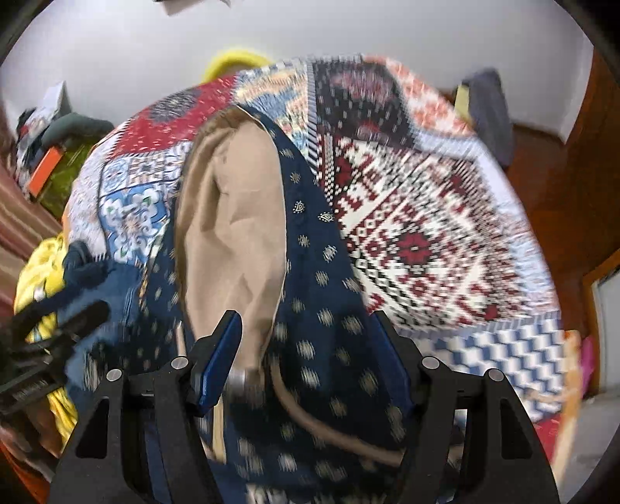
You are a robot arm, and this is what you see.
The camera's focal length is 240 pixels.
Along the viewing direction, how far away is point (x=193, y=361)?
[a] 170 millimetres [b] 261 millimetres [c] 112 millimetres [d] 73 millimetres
d

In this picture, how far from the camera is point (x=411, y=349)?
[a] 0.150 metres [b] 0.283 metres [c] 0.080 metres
c

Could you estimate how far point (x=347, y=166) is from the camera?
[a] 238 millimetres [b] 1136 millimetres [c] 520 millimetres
a

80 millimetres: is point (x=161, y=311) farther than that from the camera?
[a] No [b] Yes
b

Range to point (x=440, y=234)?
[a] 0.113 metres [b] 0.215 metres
b

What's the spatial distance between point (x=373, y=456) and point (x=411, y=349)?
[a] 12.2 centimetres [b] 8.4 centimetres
b

